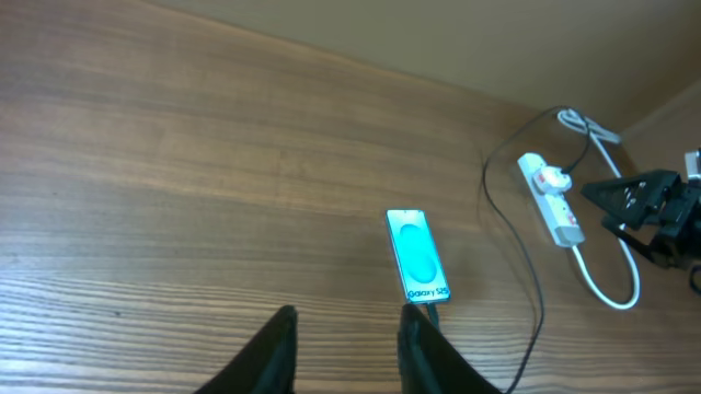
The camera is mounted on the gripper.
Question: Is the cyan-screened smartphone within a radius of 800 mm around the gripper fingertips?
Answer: Yes.

